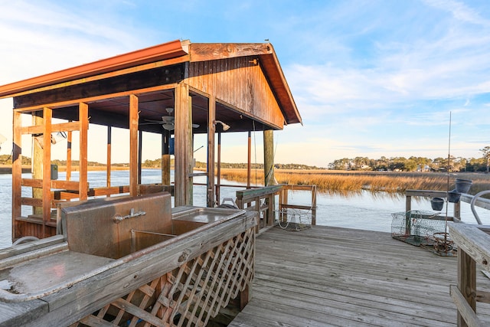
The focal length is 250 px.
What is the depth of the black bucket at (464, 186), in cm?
404.7
